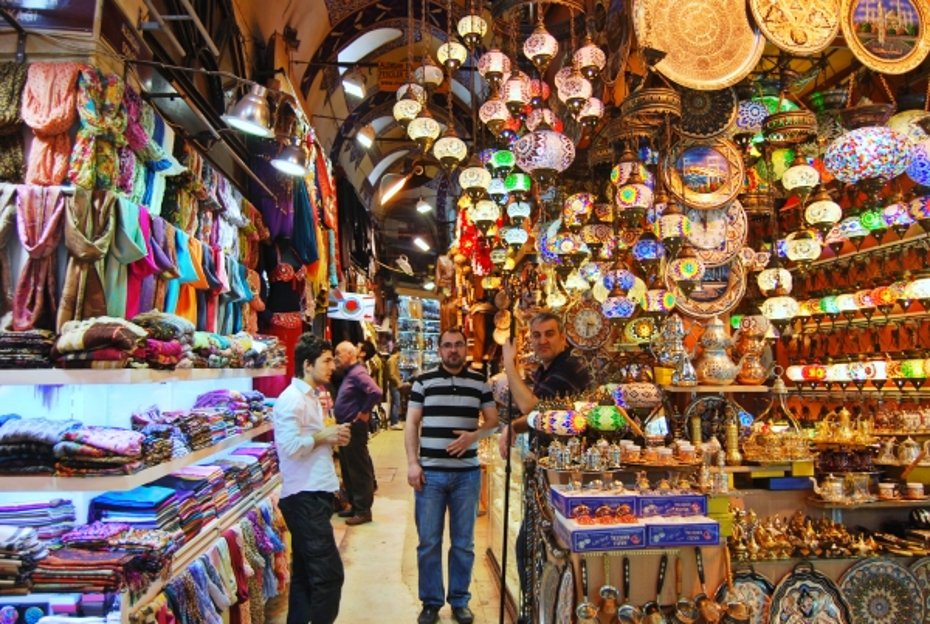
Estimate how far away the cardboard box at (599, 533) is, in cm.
229.7
